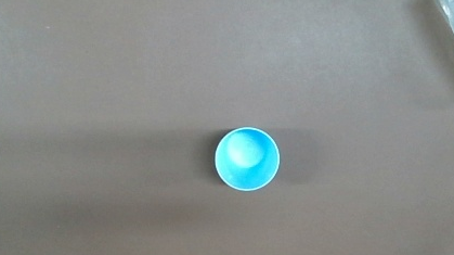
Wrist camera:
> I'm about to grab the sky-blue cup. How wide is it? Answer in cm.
Approx. 8.4 centimeters
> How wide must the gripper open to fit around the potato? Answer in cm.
I can't spot any potato.
